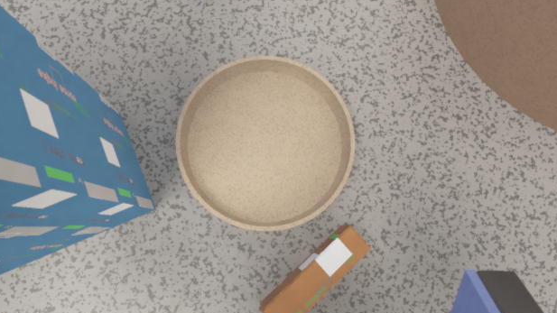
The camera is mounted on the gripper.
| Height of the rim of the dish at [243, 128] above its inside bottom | 11 millimeters |
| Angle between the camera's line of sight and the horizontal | 79° |
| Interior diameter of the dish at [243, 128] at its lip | 80 millimeters |
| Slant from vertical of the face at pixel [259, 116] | 90° |
